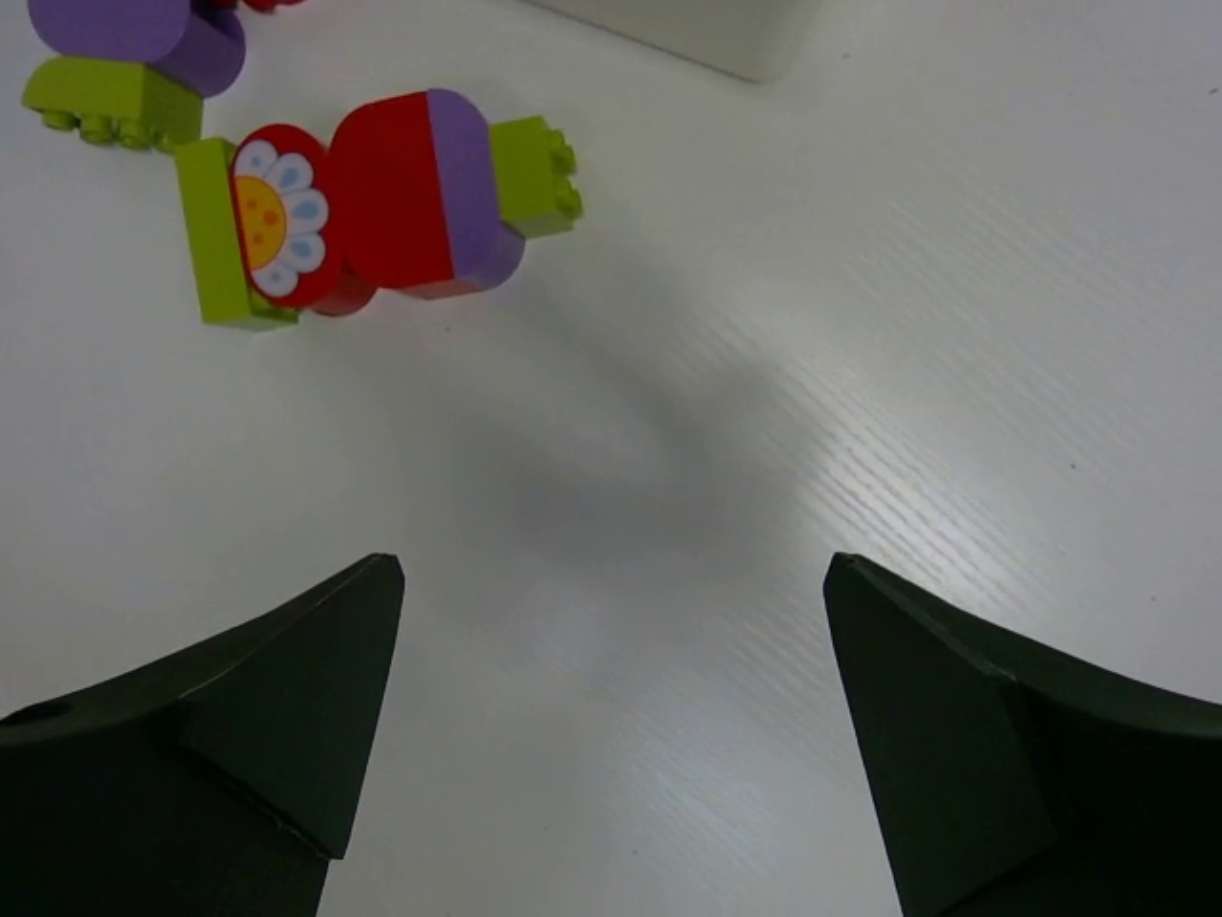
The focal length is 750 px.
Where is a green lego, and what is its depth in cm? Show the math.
Position in the image: (531, 153)
Edge pixels: (527, 118), (545, 233)
Size in pixels = sqrt((545 - 527)**2 + (233 - 118)**2) = 116 px
Physical size ~ 3.7 cm
Distance from the camera = focal length * physical size / size in pixels = 750 * 3.7 / 116 = 23.9 cm
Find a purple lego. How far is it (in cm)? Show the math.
Position in the image: (485, 249)
Edge pixels: (464, 99), (493, 285)
Size in pixels = sqrt((493 - 464)**2 + (285 - 99)**2) = 188 px
Physical size ~ 6.2 cm
Distance from the camera = focal length * physical size / size in pixels = 750 * 6.2 / 188 = 24.7 cm
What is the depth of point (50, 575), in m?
0.32
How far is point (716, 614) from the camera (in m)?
0.28
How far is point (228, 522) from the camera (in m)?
0.30
